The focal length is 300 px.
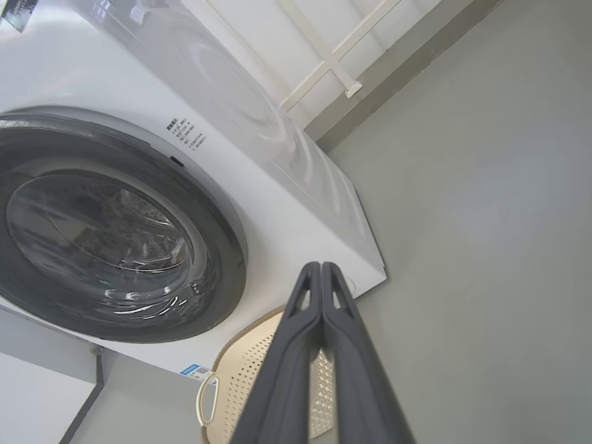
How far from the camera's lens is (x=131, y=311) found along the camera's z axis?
0.59 metres

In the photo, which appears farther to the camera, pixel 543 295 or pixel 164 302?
pixel 164 302

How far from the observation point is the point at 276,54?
110.9cm

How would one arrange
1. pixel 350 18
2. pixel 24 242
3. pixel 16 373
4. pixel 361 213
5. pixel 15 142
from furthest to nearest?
pixel 16 373 → pixel 350 18 → pixel 361 213 → pixel 24 242 → pixel 15 142

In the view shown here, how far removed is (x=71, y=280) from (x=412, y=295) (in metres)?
0.64

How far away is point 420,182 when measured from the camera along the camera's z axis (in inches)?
28.92

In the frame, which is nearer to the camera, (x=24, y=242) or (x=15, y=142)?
(x=15, y=142)

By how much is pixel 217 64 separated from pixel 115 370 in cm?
155.3

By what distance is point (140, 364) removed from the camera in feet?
4.23

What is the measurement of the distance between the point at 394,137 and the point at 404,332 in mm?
641

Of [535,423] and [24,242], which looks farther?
[24,242]

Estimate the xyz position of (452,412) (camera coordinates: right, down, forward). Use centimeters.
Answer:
(21.5, 26.3, 39.9)

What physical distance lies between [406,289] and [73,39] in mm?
622

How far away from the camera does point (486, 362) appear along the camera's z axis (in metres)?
0.40

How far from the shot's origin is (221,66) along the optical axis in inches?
22.86

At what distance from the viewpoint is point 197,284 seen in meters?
0.55

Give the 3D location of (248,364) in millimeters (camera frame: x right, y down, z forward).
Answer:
(-107, 321, 683)

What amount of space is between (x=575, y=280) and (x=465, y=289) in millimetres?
148

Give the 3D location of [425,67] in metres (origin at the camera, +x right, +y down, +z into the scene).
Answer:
(0.470, -0.562, 1.063)

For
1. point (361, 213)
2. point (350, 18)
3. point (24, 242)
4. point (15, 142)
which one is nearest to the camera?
point (15, 142)

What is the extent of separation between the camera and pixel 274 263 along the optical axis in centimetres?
55.6

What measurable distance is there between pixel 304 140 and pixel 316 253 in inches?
12.38

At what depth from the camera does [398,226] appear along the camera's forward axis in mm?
697
